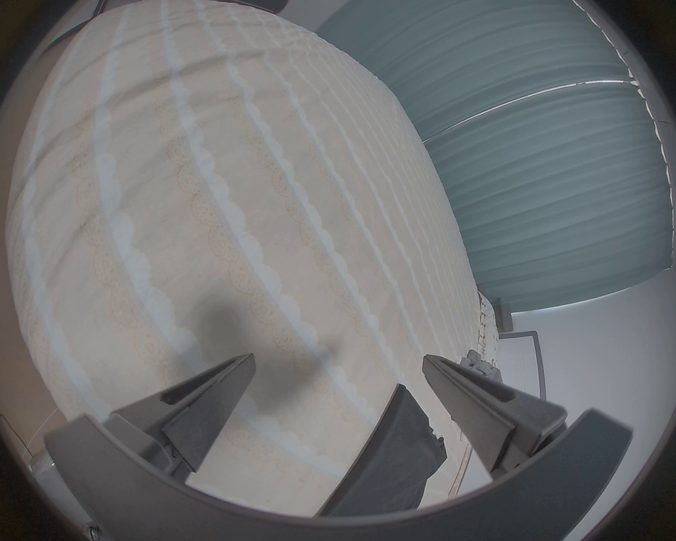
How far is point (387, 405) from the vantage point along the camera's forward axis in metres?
0.210

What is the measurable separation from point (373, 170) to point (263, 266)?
274 mm

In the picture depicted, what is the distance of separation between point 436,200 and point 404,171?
1.070 feet

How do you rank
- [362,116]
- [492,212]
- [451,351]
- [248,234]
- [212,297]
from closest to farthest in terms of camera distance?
[212,297], [248,234], [362,116], [451,351], [492,212]

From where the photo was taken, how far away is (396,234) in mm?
311

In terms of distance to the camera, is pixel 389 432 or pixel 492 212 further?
pixel 492 212

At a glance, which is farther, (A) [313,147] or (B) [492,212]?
(B) [492,212]

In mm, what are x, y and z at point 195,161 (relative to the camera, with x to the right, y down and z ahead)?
(-111, -85, 107)

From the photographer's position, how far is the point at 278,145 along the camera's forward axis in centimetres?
16.7

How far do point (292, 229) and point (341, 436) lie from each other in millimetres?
218

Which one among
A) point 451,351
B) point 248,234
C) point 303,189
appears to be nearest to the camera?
point 248,234

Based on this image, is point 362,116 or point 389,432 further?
point 362,116

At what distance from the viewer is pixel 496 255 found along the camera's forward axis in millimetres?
1218

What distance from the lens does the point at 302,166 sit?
0.613ft

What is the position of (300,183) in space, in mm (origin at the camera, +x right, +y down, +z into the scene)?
(-39, -92, 180)

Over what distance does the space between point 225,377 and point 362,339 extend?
16.1 cm

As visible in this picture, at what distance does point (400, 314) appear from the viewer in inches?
10.60

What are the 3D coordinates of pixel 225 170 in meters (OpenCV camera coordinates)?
(-0.092, -0.083, 0.126)

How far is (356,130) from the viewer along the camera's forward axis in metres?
0.296

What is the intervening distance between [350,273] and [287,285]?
0.081 meters

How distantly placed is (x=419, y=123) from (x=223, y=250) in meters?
1.619

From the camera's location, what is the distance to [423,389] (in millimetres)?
292

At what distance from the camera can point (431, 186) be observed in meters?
0.670
